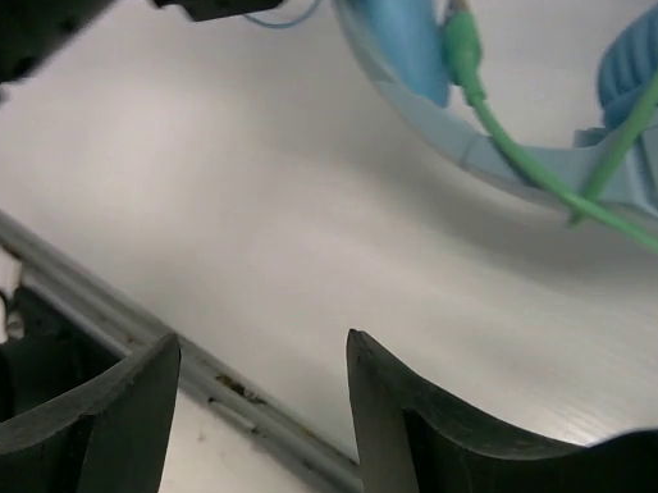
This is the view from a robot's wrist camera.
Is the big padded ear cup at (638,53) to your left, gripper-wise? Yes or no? No
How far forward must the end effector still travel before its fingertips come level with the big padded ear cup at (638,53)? About 2.2 centimetres
